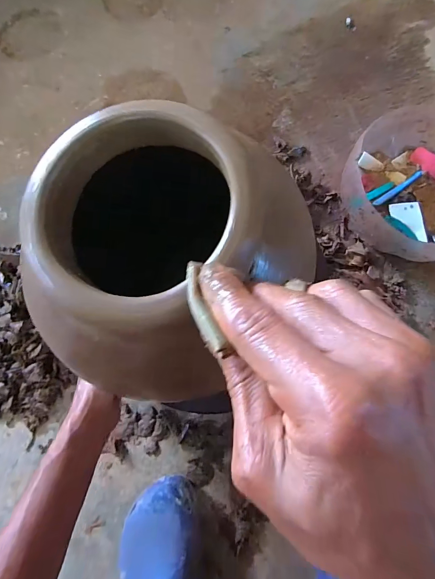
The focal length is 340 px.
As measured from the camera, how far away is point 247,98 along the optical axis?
632mm

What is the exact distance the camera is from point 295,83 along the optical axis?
2.067 ft

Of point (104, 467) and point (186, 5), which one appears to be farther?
point (186, 5)

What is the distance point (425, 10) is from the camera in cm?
61.0

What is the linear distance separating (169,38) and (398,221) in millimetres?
620

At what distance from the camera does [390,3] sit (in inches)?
24.43

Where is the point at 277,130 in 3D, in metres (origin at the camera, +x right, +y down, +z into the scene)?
(0.122, -0.319, 0.610)

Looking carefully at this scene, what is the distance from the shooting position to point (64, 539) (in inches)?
15.91

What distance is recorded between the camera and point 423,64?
23.65 inches

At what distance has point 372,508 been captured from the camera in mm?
121

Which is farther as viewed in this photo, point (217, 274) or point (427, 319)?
point (427, 319)

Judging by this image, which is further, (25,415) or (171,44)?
(171,44)

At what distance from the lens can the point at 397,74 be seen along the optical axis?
1.995 feet

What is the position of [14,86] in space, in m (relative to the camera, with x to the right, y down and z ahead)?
(-0.416, -0.433, 0.691)

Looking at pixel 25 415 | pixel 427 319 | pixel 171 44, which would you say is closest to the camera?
pixel 427 319

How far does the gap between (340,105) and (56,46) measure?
0.619m

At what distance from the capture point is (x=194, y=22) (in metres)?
0.679

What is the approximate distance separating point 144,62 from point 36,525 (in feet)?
2.534

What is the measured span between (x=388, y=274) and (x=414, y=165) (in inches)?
8.25

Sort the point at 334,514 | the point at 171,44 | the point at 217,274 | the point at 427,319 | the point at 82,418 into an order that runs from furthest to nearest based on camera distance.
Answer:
the point at 171,44, the point at 427,319, the point at 82,418, the point at 217,274, the point at 334,514

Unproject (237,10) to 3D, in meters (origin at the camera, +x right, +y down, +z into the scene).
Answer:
(0.048, -0.636, 0.672)

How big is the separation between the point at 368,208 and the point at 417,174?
193 millimetres

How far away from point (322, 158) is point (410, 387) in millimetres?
579
